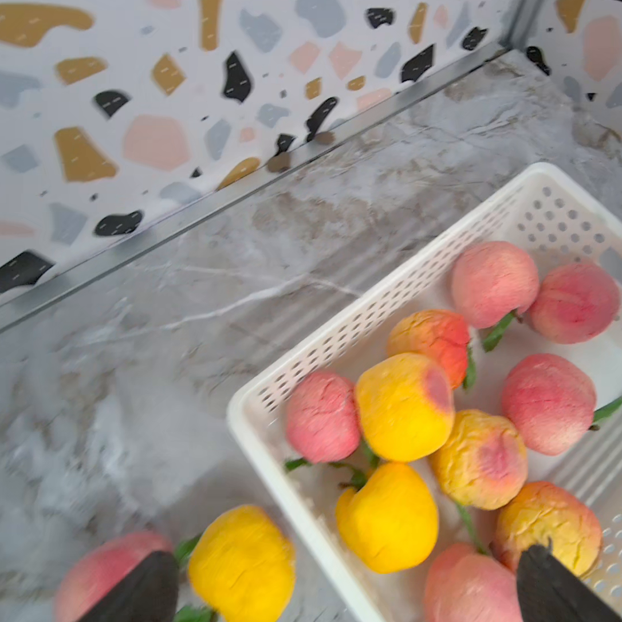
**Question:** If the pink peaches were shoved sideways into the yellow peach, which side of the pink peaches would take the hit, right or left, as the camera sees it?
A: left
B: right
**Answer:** B

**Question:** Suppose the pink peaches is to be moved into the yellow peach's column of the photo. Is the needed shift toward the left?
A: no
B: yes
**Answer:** A

